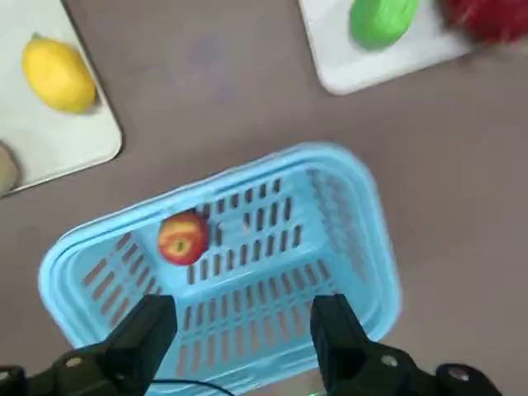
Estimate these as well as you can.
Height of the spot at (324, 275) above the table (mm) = 63
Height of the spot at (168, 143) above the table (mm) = 0
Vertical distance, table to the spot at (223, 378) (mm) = 166
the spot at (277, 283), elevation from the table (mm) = 42
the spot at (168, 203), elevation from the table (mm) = 179
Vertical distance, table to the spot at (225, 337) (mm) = 109
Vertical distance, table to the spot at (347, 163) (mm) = 178
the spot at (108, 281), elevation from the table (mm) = 113
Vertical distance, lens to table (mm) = 446
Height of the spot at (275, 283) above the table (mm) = 40
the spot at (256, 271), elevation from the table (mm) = 0
